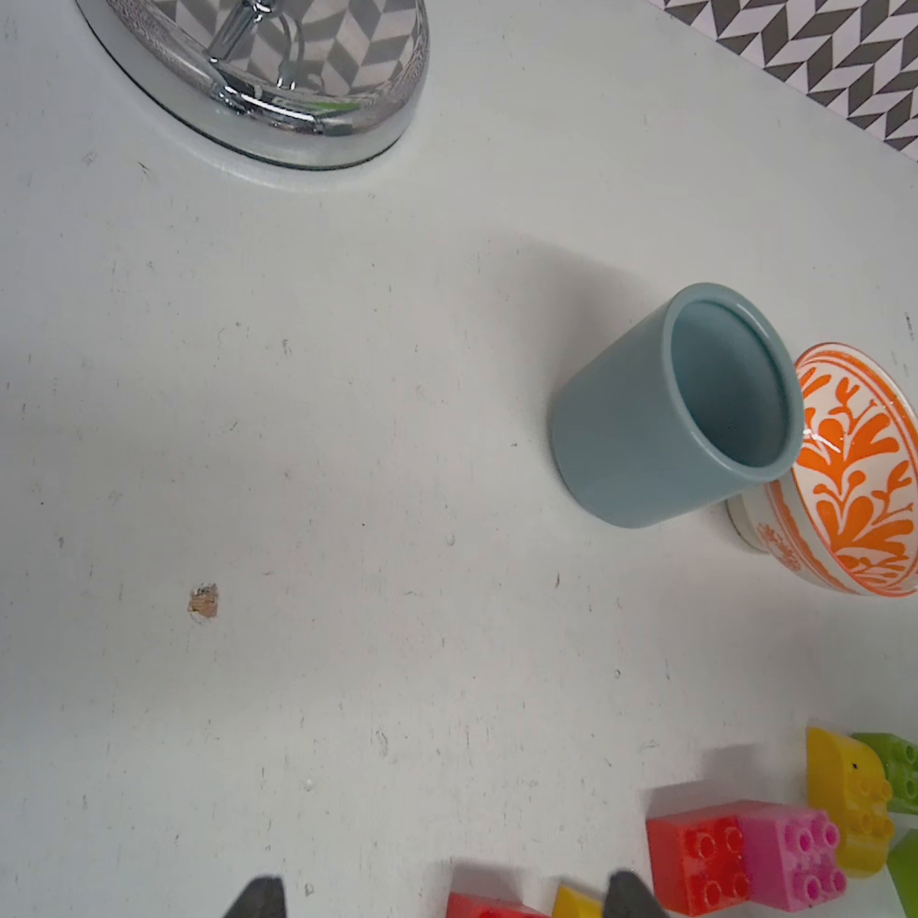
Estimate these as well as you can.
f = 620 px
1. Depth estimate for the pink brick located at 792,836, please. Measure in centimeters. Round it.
25 cm
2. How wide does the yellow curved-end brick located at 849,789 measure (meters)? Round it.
0.04 m
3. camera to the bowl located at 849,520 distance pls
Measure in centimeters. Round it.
34 cm
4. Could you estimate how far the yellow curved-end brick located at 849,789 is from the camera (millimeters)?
302 mm
